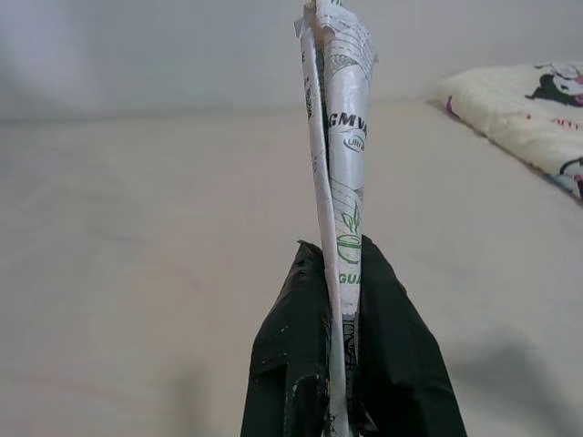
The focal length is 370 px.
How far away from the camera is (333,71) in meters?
0.103

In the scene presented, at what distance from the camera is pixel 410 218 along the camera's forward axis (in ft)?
1.748

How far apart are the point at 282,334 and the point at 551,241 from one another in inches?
22.25

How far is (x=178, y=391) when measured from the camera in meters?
0.321

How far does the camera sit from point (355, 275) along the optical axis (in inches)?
3.00

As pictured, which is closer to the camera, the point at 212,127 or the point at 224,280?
the point at 224,280

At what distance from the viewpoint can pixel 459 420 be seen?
5.8cm

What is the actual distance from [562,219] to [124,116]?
2.767 feet

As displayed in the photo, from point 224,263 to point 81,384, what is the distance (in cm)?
18.6

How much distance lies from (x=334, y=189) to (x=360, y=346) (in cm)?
3.6

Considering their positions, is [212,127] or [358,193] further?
[212,127]

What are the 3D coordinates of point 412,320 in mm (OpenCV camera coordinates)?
(22, 19, 67)

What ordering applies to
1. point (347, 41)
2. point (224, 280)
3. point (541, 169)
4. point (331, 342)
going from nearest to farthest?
point (331, 342), point (347, 41), point (224, 280), point (541, 169)

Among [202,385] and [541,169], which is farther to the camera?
[541,169]

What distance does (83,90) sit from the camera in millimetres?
785

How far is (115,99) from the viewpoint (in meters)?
0.797

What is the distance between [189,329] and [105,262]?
15.0 cm

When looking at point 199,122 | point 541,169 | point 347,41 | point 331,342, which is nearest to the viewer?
point 331,342

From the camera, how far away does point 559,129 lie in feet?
2.183

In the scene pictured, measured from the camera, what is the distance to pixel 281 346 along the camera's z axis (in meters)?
0.062

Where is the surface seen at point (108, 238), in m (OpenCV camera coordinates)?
(-0.237, 0.026, 0.474)

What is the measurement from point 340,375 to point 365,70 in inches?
3.19

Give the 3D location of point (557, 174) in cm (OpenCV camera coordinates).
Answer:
(44.0, -7.3, 61.2)
